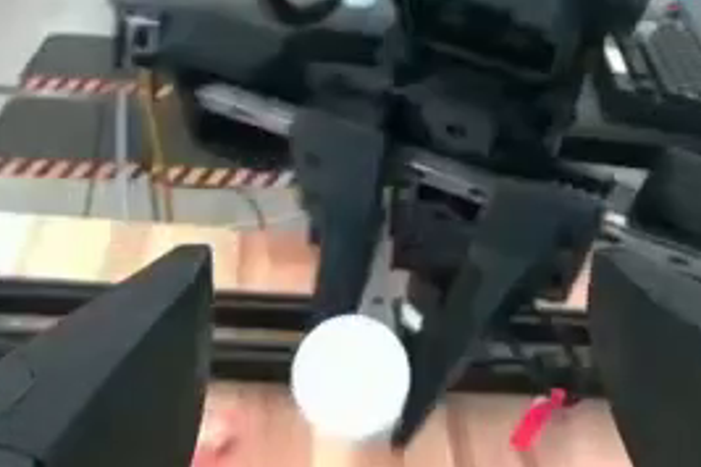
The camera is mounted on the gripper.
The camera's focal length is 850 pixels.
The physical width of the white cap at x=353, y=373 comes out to 28 mm.
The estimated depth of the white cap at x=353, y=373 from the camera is 201 mm.
